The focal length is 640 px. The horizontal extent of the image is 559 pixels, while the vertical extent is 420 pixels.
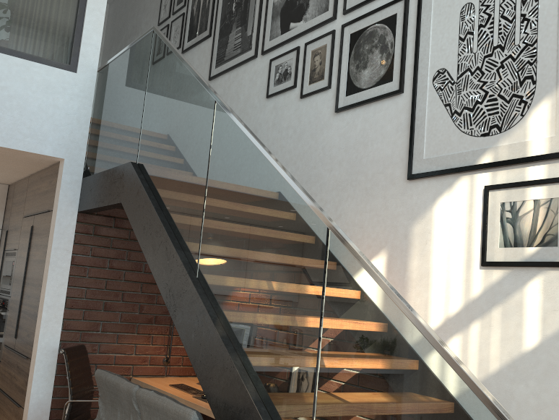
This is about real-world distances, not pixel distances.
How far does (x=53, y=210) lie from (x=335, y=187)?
89.4 inches

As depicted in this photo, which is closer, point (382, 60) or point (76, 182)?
point (382, 60)

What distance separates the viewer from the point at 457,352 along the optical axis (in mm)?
3267

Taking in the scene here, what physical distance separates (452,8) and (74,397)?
139 inches

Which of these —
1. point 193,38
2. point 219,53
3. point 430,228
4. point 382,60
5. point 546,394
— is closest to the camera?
point 546,394

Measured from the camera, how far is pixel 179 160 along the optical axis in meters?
3.65

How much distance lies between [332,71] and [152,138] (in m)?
1.38

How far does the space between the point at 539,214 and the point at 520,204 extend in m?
0.12

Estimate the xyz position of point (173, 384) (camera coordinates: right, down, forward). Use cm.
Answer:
(-80, 133, 488)

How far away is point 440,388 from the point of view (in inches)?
73.2

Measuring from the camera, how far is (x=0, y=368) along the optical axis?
18.8 ft

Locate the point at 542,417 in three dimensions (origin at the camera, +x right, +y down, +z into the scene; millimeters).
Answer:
(1155, 909, 2833)

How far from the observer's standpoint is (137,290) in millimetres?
5259

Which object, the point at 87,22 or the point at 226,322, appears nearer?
the point at 226,322

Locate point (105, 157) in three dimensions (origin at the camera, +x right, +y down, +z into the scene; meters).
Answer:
(-1.30, -0.39, 4.78)

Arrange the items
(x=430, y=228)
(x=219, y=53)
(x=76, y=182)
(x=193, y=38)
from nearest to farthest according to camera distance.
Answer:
(x=430, y=228) < (x=76, y=182) < (x=219, y=53) < (x=193, y=38)

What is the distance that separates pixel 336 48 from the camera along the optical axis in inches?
179

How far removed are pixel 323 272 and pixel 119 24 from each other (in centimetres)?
756

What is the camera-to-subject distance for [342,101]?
4351 mm

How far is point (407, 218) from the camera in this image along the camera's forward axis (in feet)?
12.1

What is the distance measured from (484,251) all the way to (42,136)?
3.41 meters

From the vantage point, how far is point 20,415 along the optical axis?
16.0 ft

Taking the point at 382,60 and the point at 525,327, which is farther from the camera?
the point at 382,60
